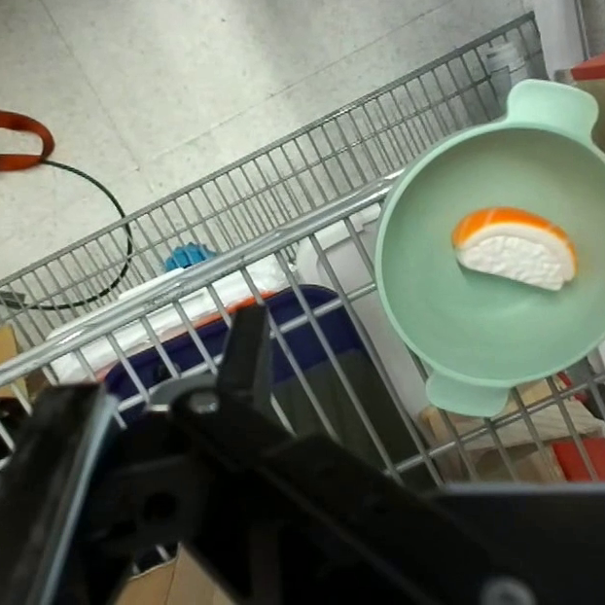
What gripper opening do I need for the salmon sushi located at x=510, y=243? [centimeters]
About 3.3cm

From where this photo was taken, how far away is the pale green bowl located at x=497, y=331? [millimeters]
About 358mm

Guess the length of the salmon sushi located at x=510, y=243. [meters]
About 0.057m

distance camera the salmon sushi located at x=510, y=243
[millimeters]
About 334mm

